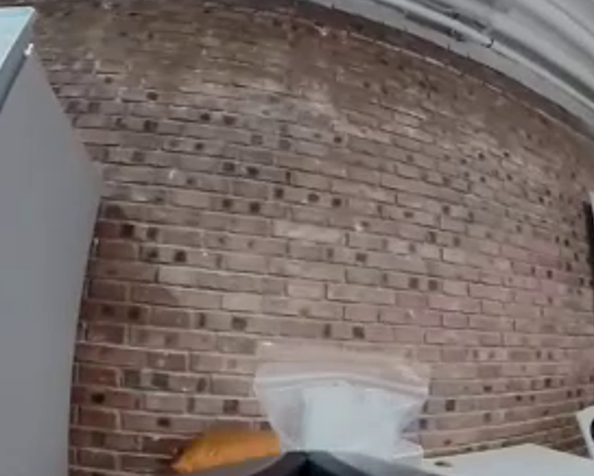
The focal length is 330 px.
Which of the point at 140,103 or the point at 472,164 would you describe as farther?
the point at 472,164

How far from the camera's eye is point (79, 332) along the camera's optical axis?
793mm

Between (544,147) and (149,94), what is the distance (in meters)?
1.875

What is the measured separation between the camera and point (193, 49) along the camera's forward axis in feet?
3.812

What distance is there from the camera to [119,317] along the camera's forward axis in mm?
831

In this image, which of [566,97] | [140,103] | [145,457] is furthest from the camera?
[566,97]

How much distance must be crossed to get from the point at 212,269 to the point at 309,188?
1.329 ft

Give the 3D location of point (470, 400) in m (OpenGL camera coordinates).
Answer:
(0.624, -0.566, -0.991)

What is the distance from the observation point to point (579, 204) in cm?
149.0

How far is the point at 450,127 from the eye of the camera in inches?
53.15

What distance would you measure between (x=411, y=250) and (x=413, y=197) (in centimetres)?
20.6

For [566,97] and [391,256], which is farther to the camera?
[566,97]

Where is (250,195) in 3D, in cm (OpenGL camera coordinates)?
(-14.5, 13.4, -102.7)

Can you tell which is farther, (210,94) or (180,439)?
(210,94)

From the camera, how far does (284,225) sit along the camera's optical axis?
3.356ft

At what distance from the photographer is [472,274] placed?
1.147m

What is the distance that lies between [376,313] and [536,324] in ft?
2.553

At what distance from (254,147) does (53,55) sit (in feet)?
2.841

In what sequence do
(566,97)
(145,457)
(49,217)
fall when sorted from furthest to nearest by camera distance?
(566,97) → (145,457) → (49,217)

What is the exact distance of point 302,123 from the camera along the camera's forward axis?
1159 millimetres

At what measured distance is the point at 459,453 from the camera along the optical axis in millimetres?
921

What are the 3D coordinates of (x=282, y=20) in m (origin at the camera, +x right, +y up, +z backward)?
(-0.064, 0.926, -1.313)

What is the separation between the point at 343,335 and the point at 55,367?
30.57 inches
